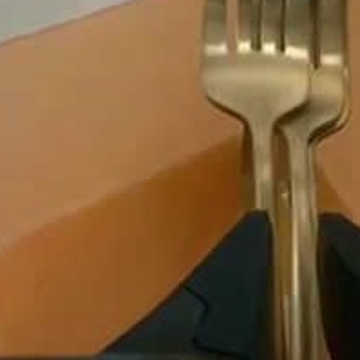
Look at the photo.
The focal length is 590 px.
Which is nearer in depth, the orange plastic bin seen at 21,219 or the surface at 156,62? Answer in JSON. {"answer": "orange plastic bin seen at 21,219"}
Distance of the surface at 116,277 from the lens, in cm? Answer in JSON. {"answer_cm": 17.2}
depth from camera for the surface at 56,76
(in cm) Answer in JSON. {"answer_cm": 20.6}
